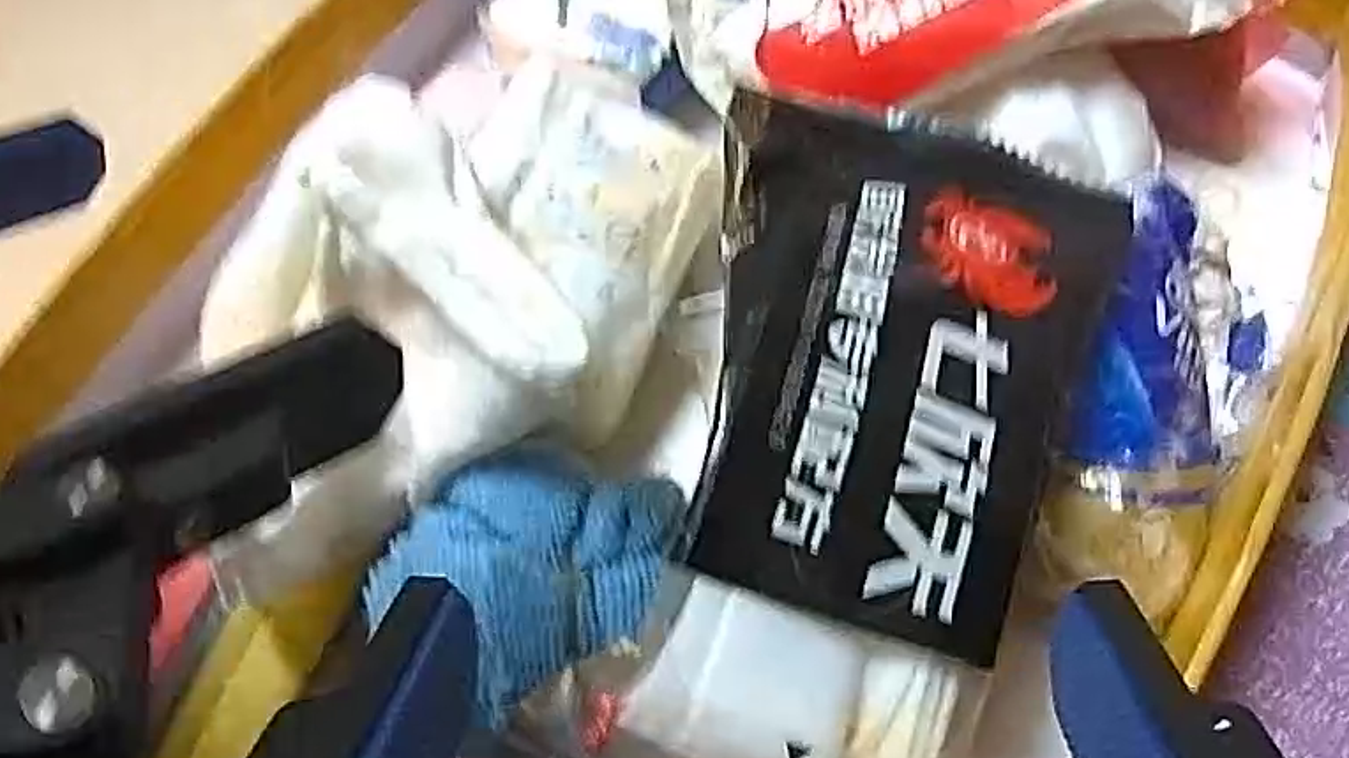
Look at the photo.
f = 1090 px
[request] How broad is the black packet at [917, 288]? Tell me briefly.
[reply] Around 2.0 inches across.
[request] What's the z-distance of the blue cloth at [555, 552] from the camera? Tell me briefly.
[reply] Somewhere near 6.8 inches.
[request] Can you tell how far the black packet at [917, 288] is from the camera? Tell me briefly.
[reply] The black packet at [917, 288] sits about 6.3 inches away.
[request] How far is it from the blue cloth at [555, 552] over to the black packet at [917, 288]? Tell me briefly.
[reply] My estimate is 2.8 inches.
